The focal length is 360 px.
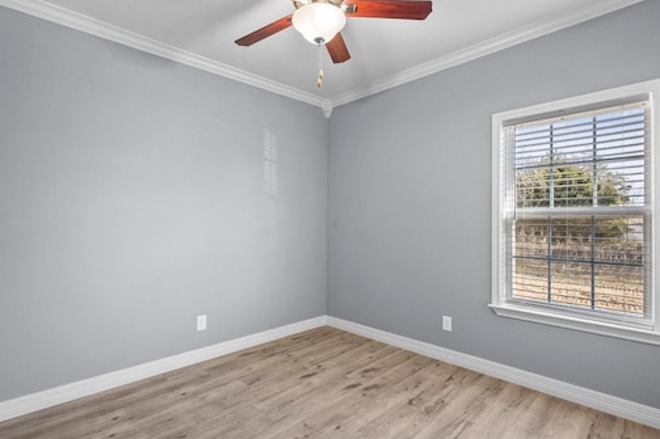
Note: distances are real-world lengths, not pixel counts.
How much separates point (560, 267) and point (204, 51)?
10.5 feet

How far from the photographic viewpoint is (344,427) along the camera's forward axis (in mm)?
2113

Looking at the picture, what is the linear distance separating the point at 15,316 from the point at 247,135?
2.20 meters

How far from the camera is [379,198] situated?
362 cm

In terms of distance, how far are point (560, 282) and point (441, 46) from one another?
6.54ft

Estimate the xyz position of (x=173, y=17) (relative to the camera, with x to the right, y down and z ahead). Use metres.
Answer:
(-1.08, -1.39, 2.50)

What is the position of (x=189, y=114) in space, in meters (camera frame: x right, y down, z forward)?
(-1.18, -0.88, 3.04)

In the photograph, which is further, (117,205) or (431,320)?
(431,320)

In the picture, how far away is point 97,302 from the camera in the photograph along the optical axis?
2.55 meters

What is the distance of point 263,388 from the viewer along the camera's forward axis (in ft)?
8.51

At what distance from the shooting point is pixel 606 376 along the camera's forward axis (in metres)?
2.30

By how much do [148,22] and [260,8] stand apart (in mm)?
832

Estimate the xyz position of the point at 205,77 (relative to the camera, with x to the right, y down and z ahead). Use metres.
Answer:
(-1.09, -1.23, 3.15)

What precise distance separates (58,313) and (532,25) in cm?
380

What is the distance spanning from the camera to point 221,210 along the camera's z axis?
323 centimetres

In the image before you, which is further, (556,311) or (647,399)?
(556,311)

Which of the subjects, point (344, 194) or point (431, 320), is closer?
point (431, 320)

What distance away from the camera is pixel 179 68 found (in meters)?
2.99

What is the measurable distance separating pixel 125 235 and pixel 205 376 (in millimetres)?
1243

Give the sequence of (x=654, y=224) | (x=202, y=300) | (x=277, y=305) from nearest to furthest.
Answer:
(x=654, y=224) < (x=202, y=300) < (x=277, y=305)

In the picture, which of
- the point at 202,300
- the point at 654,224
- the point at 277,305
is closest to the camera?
the point at 654,224

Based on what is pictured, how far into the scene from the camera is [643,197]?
2.25 m

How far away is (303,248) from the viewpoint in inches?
154
